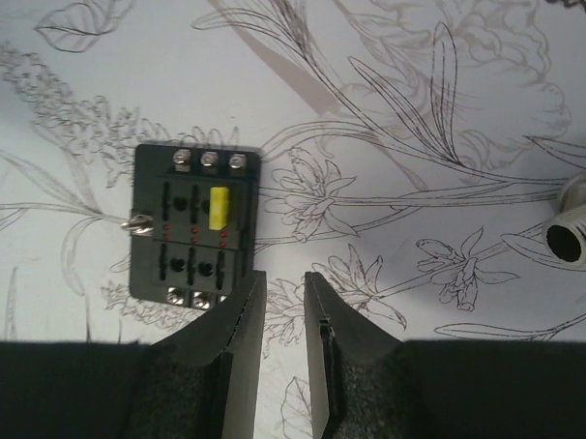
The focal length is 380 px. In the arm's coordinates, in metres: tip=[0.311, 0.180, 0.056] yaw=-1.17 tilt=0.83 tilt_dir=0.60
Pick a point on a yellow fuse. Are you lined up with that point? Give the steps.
Yellow fuse: pixel (219, 193)
Where the gripper would land if lowered vertically: (298, 263)
Error right in the image ≈ -0.030 m
Error up in the image ≈ 0.034 m
Image right, in the arm's axes = (cos(yaw), sin(yaw)) = (cos(-1.17), sin(-1.17)) = (0.390, -0.921)
Image up, in the arm's axes = (-sin(yaw), cos(yaw)) = (0.921, 0.390)
Move = error right × image right + error up × image up = -0.030 × (0.390, -0.921) + 0.034 × (0.921, 0.390) = (0.020, 0.041) m
Goal = tip + move = (0.311, 0.180) + (0.020, 0.041) = (0.331, 0.221) m
Distance to move = √(0.020² + 0.041²) = 0.046 m
Lined up (within 0.02 m)? 0.046 ≥ 0.02, so no
